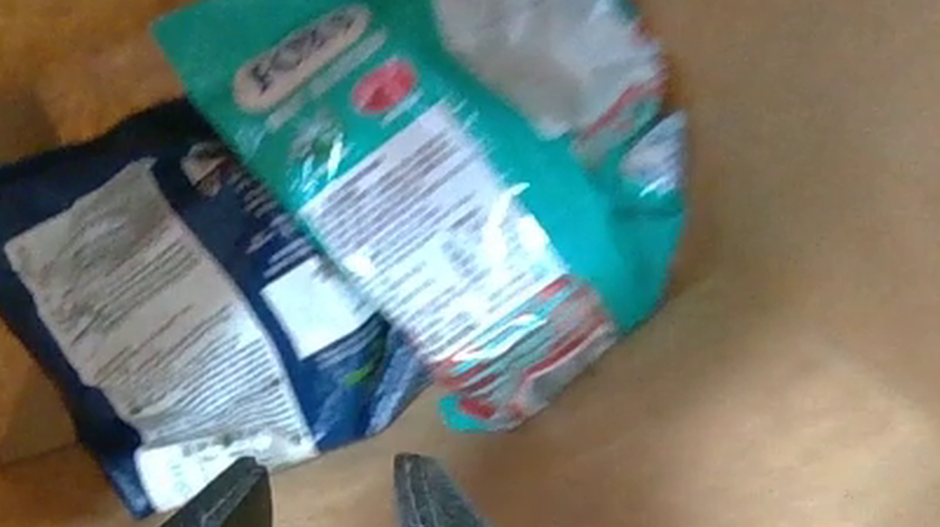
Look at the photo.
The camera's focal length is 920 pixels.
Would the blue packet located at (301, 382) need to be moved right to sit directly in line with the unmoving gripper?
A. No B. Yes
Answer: B
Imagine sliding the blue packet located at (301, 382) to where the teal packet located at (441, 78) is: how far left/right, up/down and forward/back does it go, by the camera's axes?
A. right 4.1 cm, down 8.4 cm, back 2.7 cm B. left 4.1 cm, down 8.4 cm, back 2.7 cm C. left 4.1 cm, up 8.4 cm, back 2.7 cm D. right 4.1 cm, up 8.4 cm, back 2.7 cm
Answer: D
